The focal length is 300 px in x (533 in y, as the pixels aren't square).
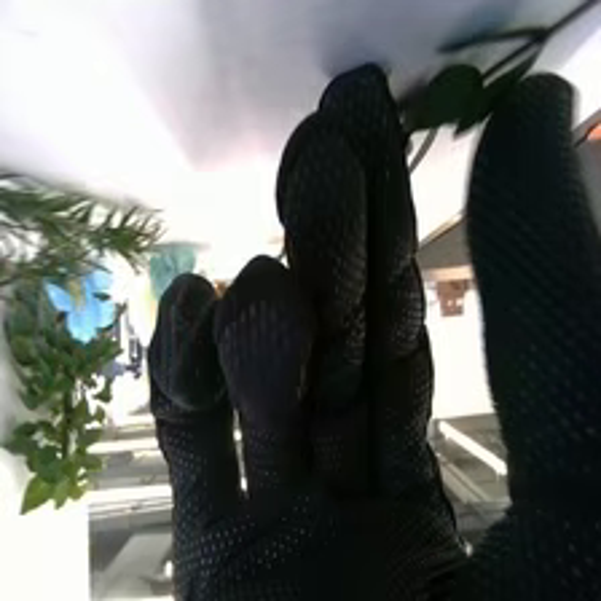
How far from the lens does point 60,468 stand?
2789mm

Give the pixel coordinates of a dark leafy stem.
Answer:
(452,97)

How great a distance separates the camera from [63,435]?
2.824 m

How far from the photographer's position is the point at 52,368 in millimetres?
2677
